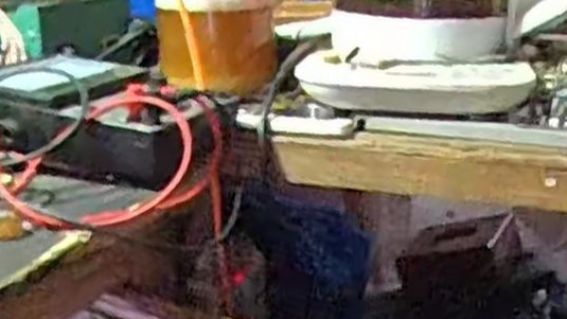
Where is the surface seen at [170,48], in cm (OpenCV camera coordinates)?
(-9.0, -8.8, 66.5)

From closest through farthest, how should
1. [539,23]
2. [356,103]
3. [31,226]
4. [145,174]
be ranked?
[31,226] < [145,174] < [356,103] < [539,23]

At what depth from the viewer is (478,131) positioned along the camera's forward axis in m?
0.56

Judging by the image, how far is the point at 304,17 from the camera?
0.81 m

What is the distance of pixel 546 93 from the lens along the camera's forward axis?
58.4cm

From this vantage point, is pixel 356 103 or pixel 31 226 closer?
pixel 31 226

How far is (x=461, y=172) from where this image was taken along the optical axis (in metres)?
0.54

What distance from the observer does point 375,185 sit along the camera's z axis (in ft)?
1.88

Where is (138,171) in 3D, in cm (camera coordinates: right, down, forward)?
(-8.9, 0.7, 51.8)

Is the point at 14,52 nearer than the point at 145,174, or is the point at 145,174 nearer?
the point at 145,174

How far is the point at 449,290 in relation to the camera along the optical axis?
95.9cm

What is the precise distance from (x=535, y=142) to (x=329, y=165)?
0.14 metres

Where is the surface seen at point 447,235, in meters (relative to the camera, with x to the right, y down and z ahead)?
(0.189, 0.088, 0.968)

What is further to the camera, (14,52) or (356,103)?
(14,52)

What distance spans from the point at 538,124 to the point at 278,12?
348 mm

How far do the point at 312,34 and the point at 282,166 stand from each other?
0.22m

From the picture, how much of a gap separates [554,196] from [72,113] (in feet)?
1.00

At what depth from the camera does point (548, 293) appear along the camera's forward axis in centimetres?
93.3

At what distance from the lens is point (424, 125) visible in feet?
1.88

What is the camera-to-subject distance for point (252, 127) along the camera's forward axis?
1.990ft

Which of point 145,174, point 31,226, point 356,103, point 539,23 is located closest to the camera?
point 31,226

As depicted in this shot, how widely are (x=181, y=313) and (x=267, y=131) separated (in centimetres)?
14.7

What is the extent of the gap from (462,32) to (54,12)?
0.33 m
